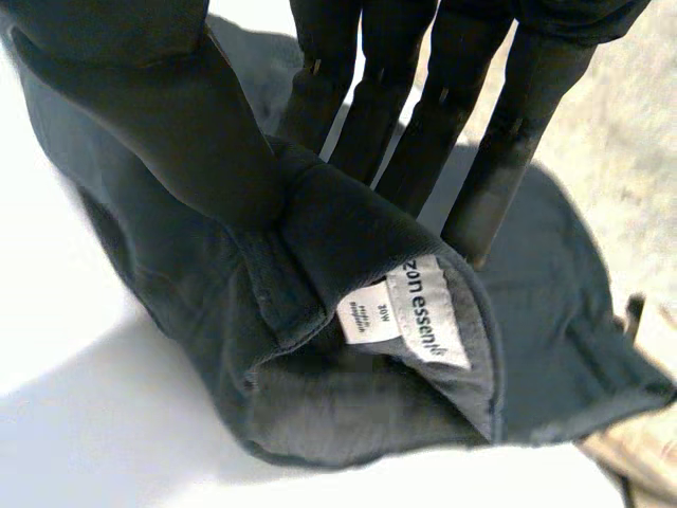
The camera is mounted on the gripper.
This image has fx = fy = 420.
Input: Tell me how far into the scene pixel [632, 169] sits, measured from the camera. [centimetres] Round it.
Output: About 63 centimetres.
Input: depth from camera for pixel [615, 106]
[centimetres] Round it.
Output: About 62 centimetres.
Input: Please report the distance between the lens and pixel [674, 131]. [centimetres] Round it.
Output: About 59 centimetres.
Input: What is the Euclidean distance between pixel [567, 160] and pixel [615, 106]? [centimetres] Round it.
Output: About 10 centimetres.
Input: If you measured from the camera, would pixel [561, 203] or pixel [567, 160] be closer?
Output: Pixel [561, 203].
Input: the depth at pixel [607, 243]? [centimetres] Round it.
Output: About 68 centimetres.
